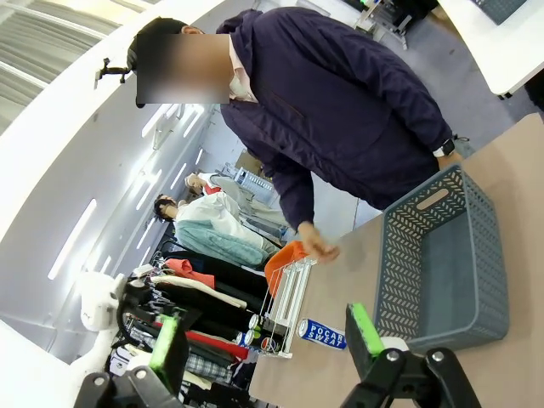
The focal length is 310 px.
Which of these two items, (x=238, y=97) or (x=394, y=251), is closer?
(x=394, y=251)

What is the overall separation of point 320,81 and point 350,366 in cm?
64.7

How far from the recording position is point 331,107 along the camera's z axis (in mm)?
618

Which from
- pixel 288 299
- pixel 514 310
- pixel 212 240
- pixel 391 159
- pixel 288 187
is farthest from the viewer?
pixel 212 240

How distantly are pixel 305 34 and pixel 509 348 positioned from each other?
2.182 feet

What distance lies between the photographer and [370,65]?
20.89 inches

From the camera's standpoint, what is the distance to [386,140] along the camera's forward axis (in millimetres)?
638

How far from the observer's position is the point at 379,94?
0.57m

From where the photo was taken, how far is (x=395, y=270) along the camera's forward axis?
540 millimetres

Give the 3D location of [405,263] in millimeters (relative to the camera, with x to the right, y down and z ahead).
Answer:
(258, 105, 557)

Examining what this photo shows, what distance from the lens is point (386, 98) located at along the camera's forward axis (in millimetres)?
566

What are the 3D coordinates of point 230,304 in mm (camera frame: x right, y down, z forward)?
(-250, 565, 1770)

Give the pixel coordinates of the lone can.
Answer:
[322,334]

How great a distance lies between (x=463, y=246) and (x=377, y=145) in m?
0.29

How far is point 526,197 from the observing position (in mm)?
405

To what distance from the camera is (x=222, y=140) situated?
486.2 cm

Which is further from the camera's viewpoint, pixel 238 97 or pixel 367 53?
pixel 238 97

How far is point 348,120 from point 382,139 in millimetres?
89
